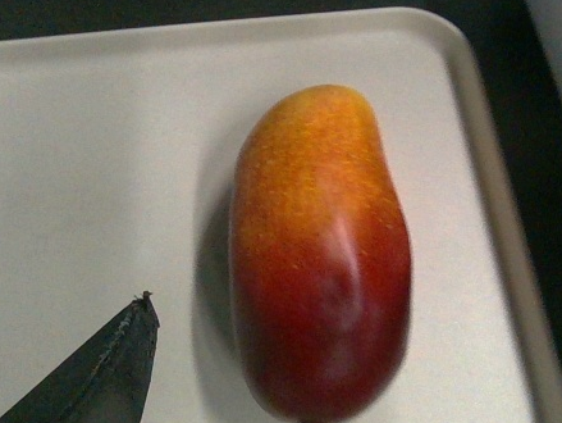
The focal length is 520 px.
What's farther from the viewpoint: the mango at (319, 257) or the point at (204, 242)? the point at (204, 242)
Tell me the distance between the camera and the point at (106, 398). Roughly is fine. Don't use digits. eight centimetres
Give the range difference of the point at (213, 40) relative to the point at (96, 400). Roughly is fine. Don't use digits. seventeen centimetres
